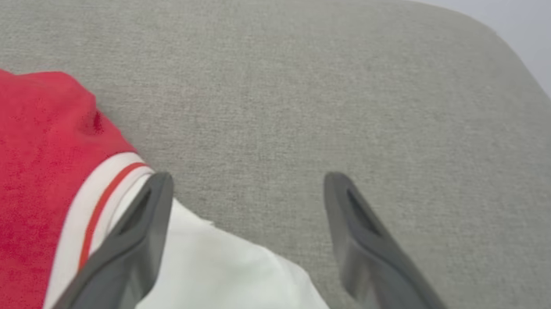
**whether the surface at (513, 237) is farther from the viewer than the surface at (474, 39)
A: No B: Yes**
A

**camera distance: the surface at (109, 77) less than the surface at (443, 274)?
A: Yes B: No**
B

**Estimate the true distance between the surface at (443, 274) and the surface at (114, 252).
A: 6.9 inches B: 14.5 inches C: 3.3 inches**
A

